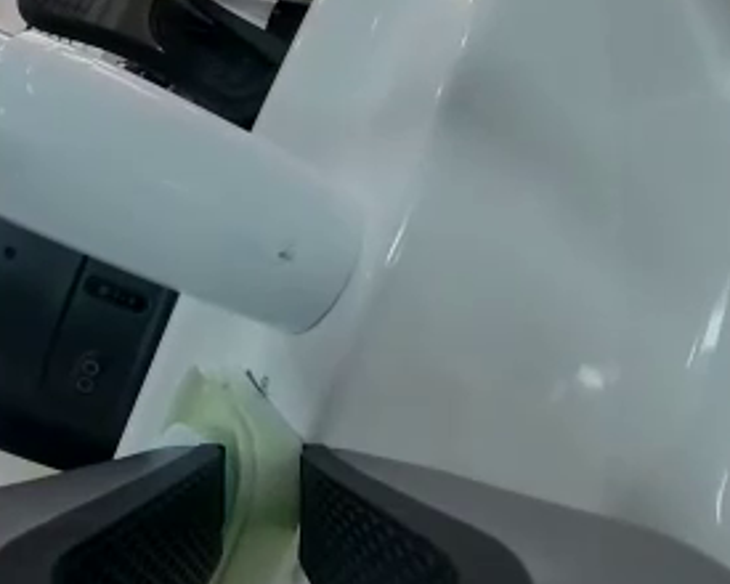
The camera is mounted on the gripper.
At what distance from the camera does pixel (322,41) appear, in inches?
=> 6.3 in.
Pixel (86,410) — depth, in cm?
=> 44.0 cm.
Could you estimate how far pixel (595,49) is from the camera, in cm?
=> 11.3 cm.
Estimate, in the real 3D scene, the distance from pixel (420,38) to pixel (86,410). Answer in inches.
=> 21.9 in.
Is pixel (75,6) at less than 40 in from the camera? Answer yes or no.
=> Yes.
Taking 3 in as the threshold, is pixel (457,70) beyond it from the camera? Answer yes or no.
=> Yes.
